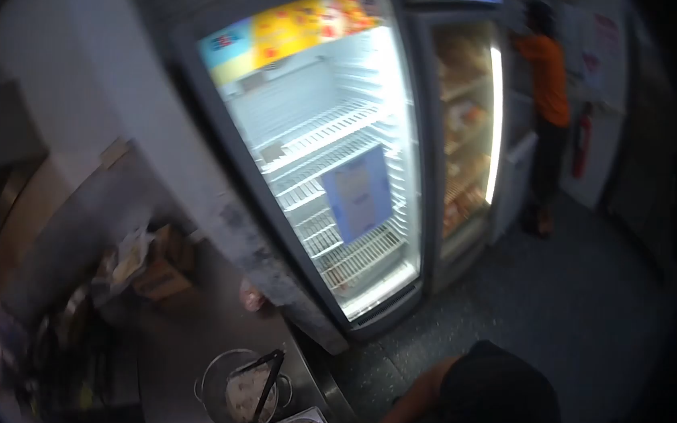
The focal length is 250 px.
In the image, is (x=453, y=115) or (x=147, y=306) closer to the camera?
(x=453, y=115)

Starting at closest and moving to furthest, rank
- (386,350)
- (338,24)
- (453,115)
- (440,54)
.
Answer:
(338,24), (440,54), (453,115), (386,350)

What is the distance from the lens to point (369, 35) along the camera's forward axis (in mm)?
604

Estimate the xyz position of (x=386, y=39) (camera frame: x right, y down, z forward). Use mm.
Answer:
(145, -468, 551)

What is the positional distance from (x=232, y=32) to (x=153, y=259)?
0.955 m

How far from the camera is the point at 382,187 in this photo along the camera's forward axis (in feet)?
2.484

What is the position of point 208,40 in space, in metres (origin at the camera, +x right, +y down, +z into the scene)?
(-0.240, -0.331, 0.343)

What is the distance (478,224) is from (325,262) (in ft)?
3.248

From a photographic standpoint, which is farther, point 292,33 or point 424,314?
point 424,314

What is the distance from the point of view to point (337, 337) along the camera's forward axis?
118.5 centimetres

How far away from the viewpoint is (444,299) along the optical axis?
1437mm

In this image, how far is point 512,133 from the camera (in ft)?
3.307

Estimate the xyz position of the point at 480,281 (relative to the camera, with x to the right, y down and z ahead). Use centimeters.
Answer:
(98.4, 47.4, 144.9)

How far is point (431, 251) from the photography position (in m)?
1.207

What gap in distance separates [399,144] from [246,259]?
2.002 ft

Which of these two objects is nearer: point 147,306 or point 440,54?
point 440,54

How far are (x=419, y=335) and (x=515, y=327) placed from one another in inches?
28.13

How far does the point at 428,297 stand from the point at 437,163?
3.233 feet

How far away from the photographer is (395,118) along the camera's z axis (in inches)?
28.97

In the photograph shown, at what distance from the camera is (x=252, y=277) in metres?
0.713

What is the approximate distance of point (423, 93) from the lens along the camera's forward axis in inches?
24.75

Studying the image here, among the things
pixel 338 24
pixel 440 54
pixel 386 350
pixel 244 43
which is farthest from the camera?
pixel 386 350

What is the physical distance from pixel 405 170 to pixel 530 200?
1.136 metres
